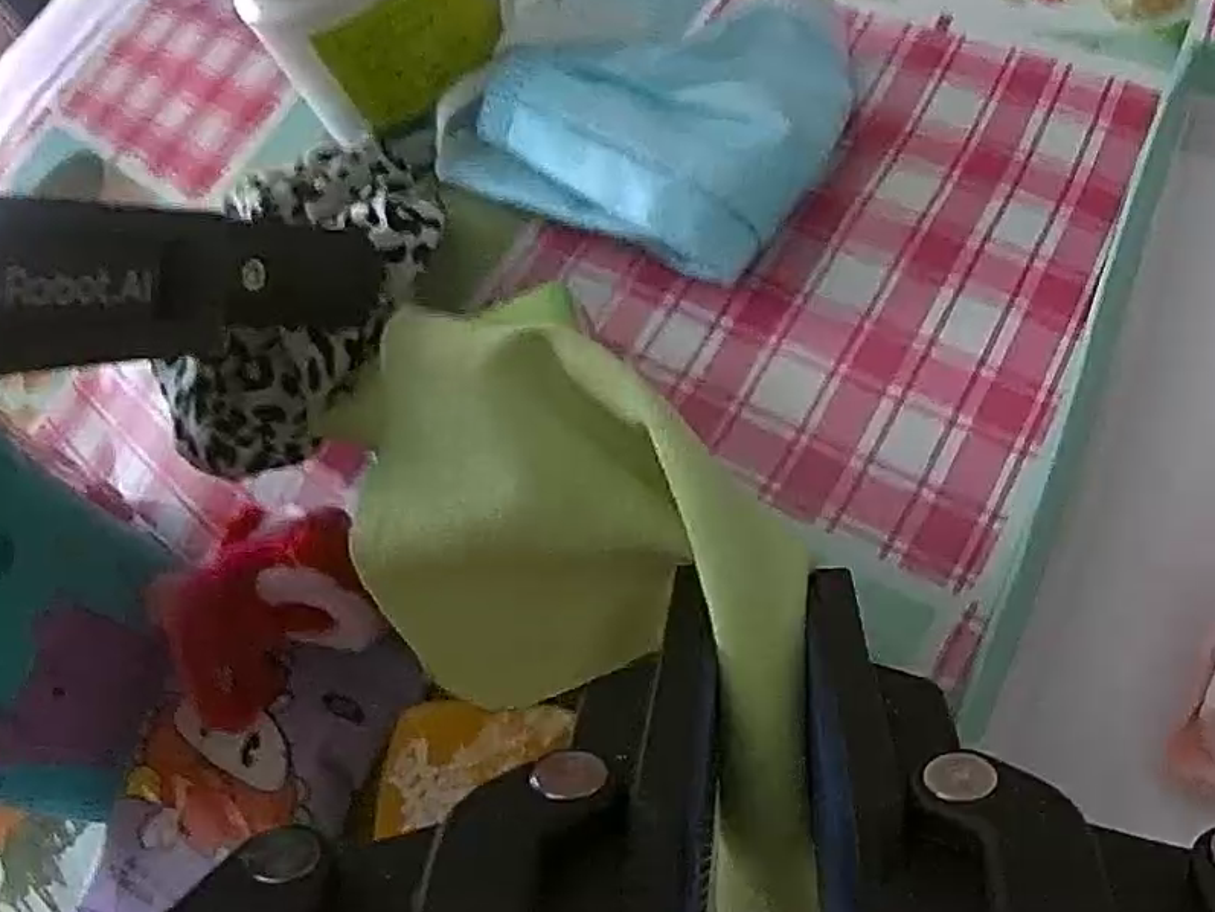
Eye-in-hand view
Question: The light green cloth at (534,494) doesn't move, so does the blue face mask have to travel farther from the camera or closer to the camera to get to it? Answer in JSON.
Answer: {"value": "closer"}

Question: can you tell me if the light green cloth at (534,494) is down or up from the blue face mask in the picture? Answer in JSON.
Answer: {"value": "down"}

